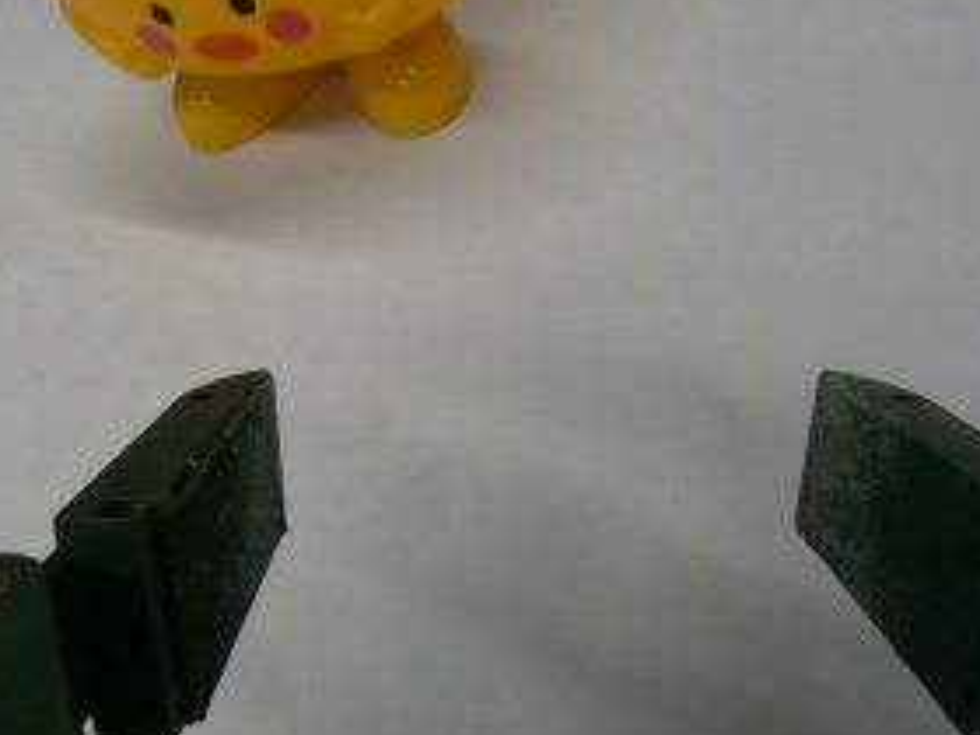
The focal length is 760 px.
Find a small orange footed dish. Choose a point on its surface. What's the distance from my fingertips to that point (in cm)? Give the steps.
Where the fingertips would meet: pixel (538, 435), depth ≈ 11.2 cm
Small orange footed dish: pixel (253, 33), depth ≈ 17.1 cm
Forward = object depth − fingertip depth = 17.1 − 11.2 = 5.9 cm
Right of the fingertips ≈ -6.0 cm
Down from the fingertips ≈ -8.7 cm
Total distance = √(forward² + right² + down²) = √(5.9² + (-6.0)² + (-8.7)²) = 12.1 cm
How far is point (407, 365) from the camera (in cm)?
16.2
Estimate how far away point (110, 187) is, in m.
0.225
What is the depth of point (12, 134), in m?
0.257
